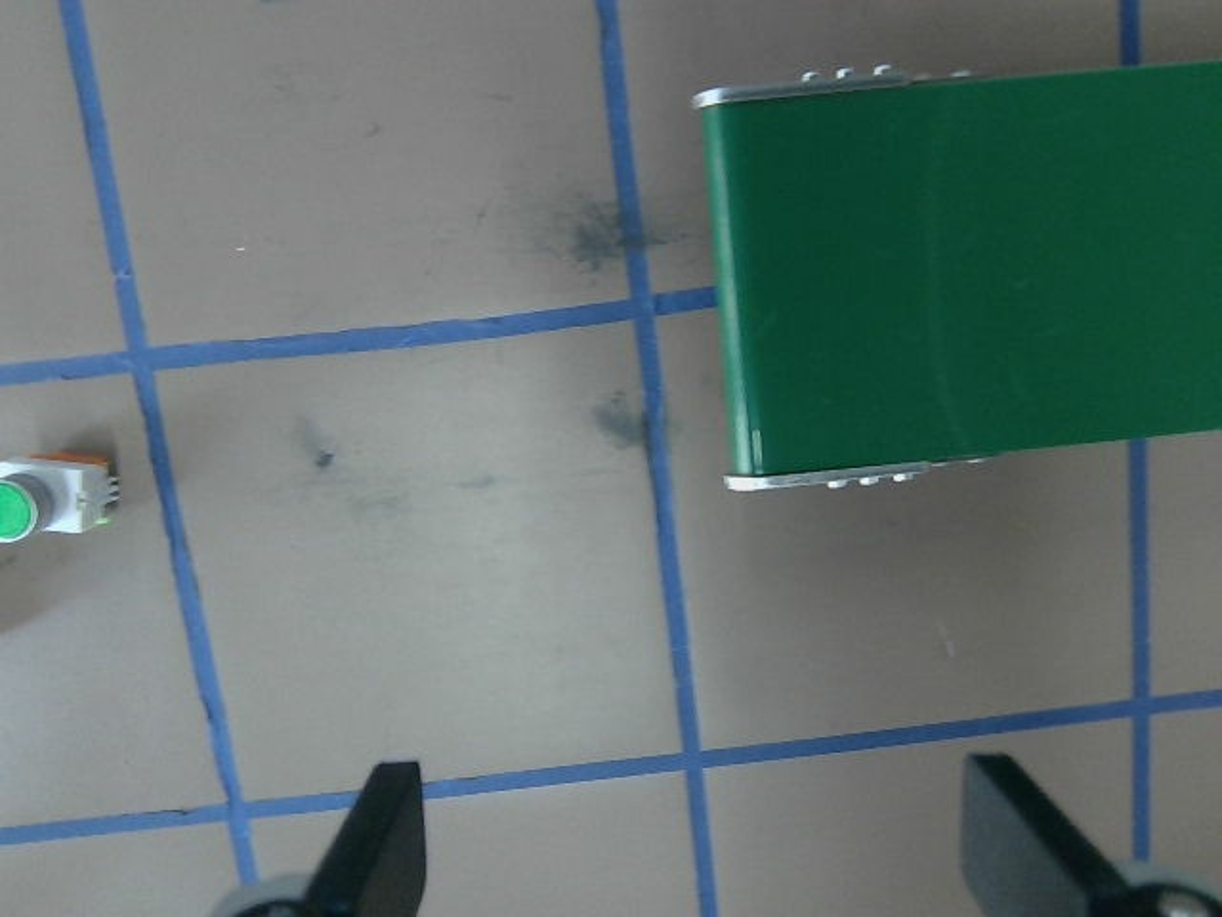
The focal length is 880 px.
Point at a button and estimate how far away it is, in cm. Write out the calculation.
Location: (48, 501)
Opposite edges: (53, 456), (61, 534)
Size in pixels = sqrt((61 - 53)^2 + (534 - 456)^2) = 78 px
Physical size ≈ 3.6 cm
Distance from the camera = focal length * physical size / size in pixels = 880 * 3.6 / 78 = 40.6 cm
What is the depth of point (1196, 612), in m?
0.460
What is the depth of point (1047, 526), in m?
0.450
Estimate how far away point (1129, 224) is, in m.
0.357
